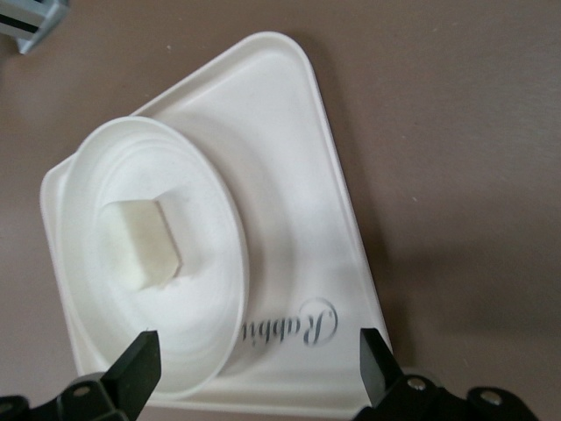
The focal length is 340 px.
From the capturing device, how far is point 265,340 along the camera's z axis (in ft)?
0.736

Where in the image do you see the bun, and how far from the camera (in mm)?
[141, 245], 224 mm

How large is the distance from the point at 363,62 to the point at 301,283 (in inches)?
5.09

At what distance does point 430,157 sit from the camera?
0.166 m

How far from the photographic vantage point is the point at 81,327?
27.1cm

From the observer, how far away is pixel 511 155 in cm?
15.0

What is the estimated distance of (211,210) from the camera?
0.235 metres

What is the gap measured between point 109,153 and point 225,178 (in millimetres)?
99

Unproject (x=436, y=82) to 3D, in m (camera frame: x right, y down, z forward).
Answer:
(0.074, -0.062, 0.162)

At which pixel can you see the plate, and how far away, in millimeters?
(202, 228), 241 millimeters

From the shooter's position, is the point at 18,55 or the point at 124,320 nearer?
the point at 124,320

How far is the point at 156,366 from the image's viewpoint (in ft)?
0.474

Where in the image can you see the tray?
(298,194)

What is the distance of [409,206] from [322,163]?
5.3 cm

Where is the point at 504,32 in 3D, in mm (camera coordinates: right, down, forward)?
(97, -78, 147)

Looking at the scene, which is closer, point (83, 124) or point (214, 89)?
point (214, 89)

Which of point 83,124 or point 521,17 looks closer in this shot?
point 521,17

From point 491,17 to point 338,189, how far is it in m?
0.104

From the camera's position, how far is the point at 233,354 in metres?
0.240

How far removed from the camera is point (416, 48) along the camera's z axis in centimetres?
16.5
